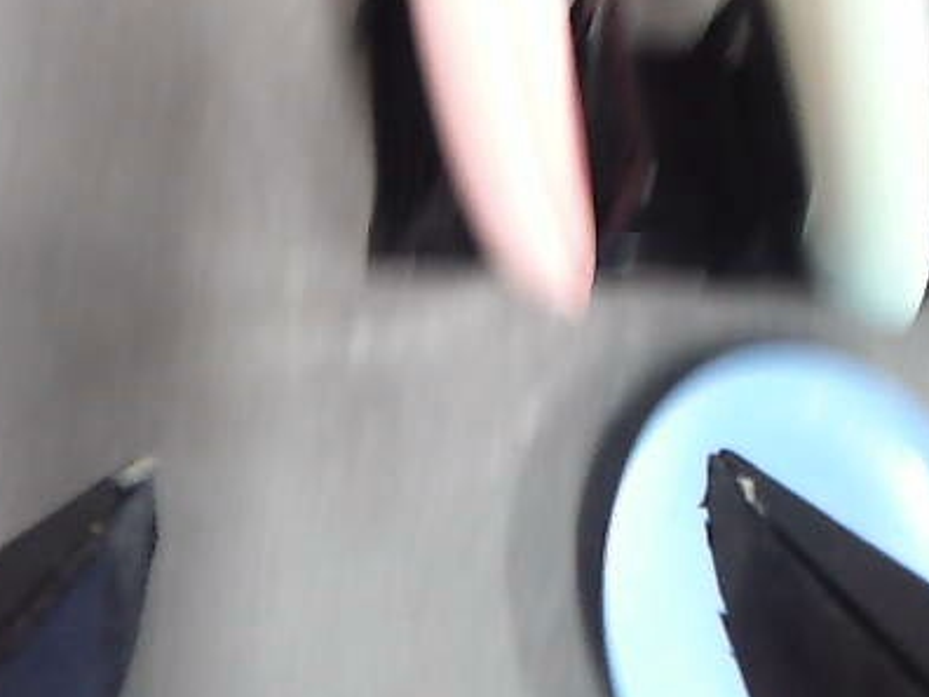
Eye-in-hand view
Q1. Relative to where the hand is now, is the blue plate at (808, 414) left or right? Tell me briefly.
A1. Right for the blue plate at (808, 414).

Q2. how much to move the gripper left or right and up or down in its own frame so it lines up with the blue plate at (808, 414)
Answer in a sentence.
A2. Move 159 mm to the right and 161 mm down.

